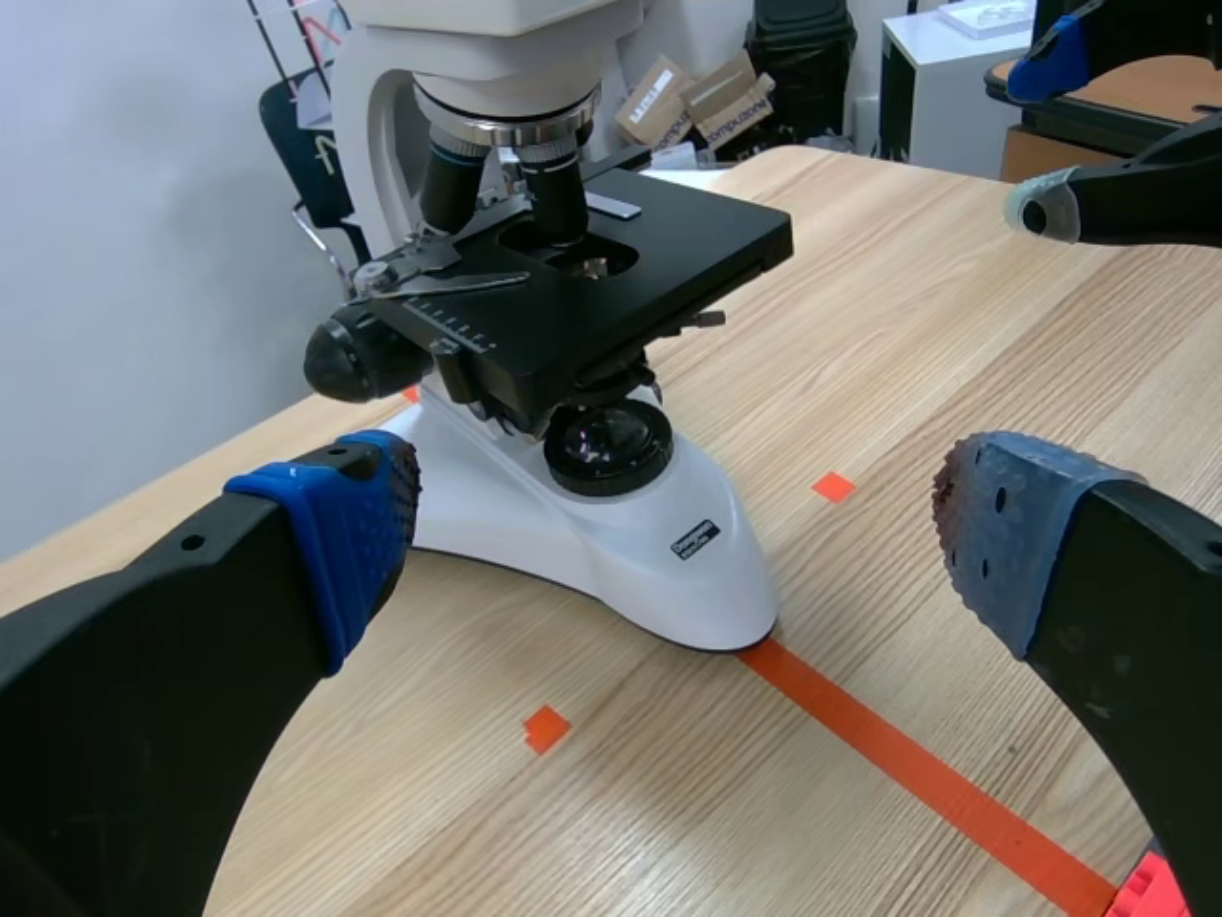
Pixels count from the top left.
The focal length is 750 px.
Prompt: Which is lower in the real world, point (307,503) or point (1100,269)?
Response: point (1100,269)

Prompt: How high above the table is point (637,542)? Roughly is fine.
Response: around 62 mm

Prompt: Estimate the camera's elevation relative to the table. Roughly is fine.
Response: around 318 mm

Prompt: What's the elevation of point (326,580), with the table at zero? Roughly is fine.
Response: around 248 mm

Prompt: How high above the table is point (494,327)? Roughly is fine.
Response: around 184 mm

